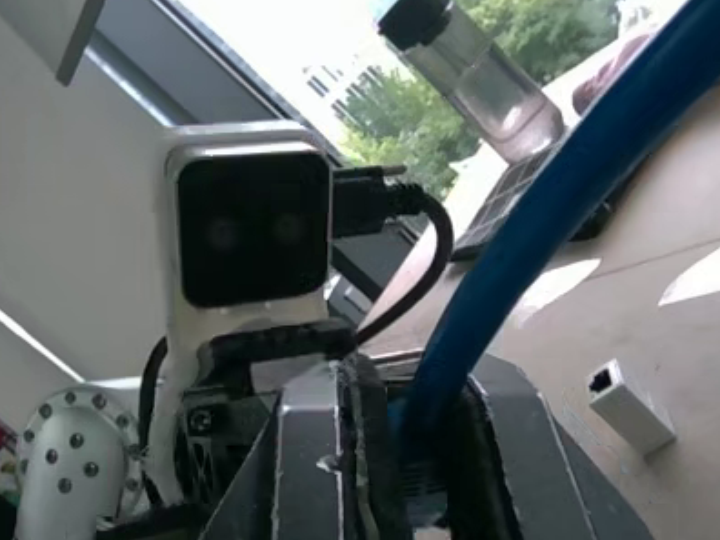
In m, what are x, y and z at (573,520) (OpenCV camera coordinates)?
(0.019, 0.023, 0.065)

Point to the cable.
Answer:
[604,157]

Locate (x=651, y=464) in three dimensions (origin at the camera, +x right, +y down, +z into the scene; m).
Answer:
(0.121, 0.081, 0.301)

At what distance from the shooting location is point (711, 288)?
1.194 feet

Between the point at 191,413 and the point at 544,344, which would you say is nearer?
the point at 191,413

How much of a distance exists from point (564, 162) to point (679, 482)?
0.257 metres

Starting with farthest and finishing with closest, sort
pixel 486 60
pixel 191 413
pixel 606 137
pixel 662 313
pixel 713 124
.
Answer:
pixel 486 60
pixel 713 124
pixel 662 313
pixel 191 413
pixel 606 137

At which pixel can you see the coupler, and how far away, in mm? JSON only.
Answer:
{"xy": [633, 406], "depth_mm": 305}

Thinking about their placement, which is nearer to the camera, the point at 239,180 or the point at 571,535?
the point at 571,535

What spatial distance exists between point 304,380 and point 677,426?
26.8cm

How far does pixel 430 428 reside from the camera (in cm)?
8.2

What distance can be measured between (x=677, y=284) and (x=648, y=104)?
1.178 ft

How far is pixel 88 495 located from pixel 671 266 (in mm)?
323

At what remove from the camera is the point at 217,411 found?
19.2 centimetres

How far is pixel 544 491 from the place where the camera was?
67 millimetres

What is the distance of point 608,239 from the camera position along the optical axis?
48.6cm

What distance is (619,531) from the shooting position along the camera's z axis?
65 millimetres

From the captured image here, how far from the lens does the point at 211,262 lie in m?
0.202

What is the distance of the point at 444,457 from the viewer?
8.2cm
